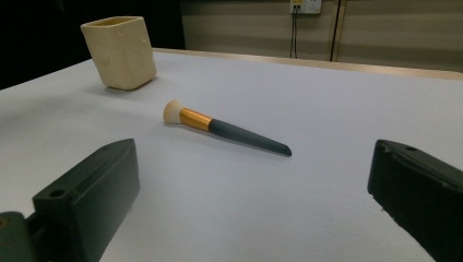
open gripper how much for the cup at [116, 36], in cm? Reply in plain English.
That'd be about 9.7 cm.
Find which of the gold ferrule at [197, 120] and the cup at [116, 36] lies farther from the camera. Reply in plain English.
The cup, it's more distant.
Estimate the physical length of the cup at [116, 36] from the picture. [cm] Reply in plain English.
Estimated 13.9 cm.
What's the spatial distance between the cup at [116, 36] and the gold ferrule at [197, 120], in cm? Reply in plain English.
Estimated: 20.2 cm.
